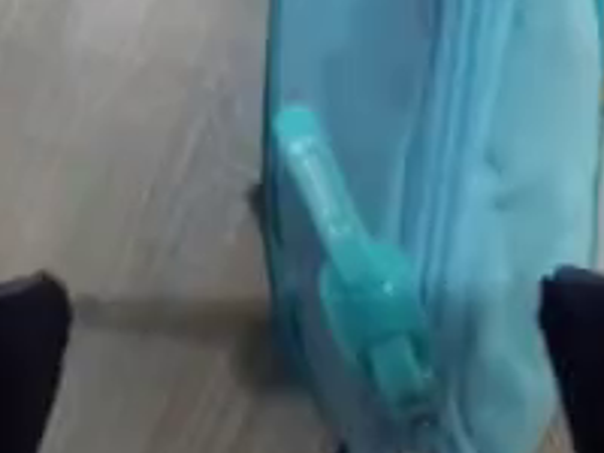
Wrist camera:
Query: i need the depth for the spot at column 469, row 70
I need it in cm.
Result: Roughly 21 cm
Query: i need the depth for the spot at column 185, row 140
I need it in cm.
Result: Roughly 30 cm
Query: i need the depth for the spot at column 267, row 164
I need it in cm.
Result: Roughly 29 cm
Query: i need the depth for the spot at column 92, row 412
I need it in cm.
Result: Roughly 29 cm
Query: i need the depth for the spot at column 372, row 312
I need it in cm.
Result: Roughly 21 cm
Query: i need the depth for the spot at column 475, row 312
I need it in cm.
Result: Roughly 21 cm
